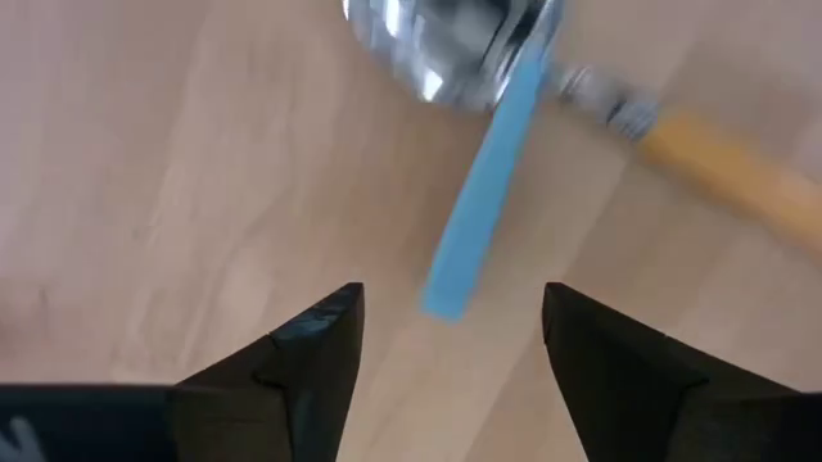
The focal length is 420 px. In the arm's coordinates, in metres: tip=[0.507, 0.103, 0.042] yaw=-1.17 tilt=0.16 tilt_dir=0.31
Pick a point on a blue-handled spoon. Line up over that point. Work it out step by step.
Blue-handled spoon: pixel (482, 193)
Going straight down, the gripper lands at: (444, 277)
Error right in the picture ≈ 0.011 m
Error up in the picture ≈ 0.027 m
Picture right, in the arm's axes = (cos(yaw), sin(yaw)) = (cos(-1.17), sin(-1.17)) = (0.390, -0.921)
Picture up, in the arm's axes = (-sin(yaw), cos(yaw)) = (0.921, 0.390)
Move = error right × picture right + error up × picture up = 0.011 × (0.390, -0.921) + 0.027 × (0.921, 0.390) = (0.029, 0.000) m
Target = tip + move = (0.507, 0.103) + (0.029, 0.000) = (0.536, 0.103) m
Length of the move = √(0.029² + 0.000²) = 0.029 m
Already lined up (within 0.02 m)? 0.029 ≥ 0.02, so no
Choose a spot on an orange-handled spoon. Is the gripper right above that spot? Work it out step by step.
Orange-handled spoon: pixel (745, 181)
Going straight down, the gripper lands at: (444, 277)
Error right in the picture ≈ 0.097 m
Error up in the picture ≈ 0.031 m
Picture right, in the arm's axes = (cos(yaw), sin(yaw)) = (cos(-1.17), sin(-1.17)) = (0.390, -0.921)
Picture up, in the arm's axes = (-sin(yaw), cos(yaw)) = (0.921, 0.390)
Move = error right × picture right + error up × picture up = 0.097 × (0.390, -0.921) + 0.031 × (0.921, 0.390) = (0.066, -0.077) m
Target = tip + move = (0.507, 0.103) + (0.066, -0.077) = (0.573, 0.026) m
Length of the move = √(0.066² + (-0.077)²) = 0.101 m
Lined up (within 0.02 m)? 0.101 ≥ 0.02, so no
